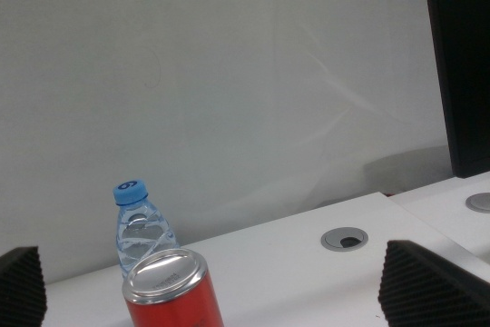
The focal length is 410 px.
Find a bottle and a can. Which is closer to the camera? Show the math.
Bottle: pixel (146, 236), depth: about 40.5 cm
Can: pixel (168, 287), depth: about 28.6 cm
Compare the depths: 28.6 < 40.5
Closer: can
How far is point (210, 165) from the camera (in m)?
0.600
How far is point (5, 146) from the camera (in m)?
0.543
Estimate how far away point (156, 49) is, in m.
0.544
